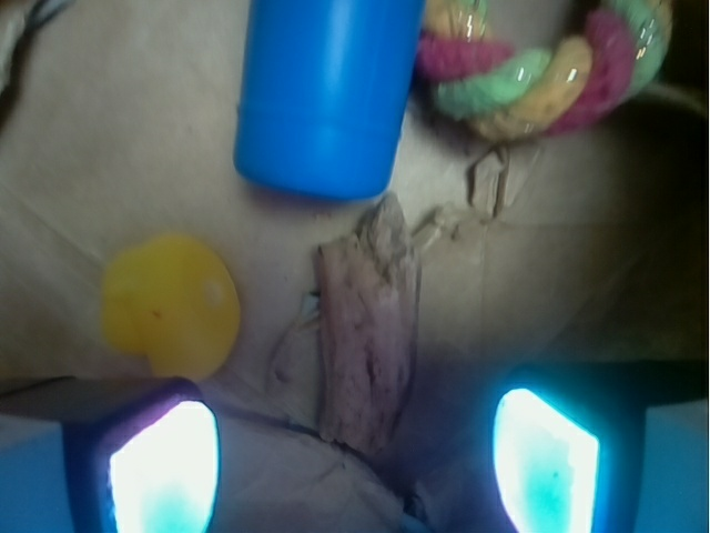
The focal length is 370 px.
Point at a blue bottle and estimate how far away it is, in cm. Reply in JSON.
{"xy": [328, 63], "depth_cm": 6.0}
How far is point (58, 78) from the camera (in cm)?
7.9
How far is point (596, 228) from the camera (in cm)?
9.9
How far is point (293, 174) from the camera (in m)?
0.07
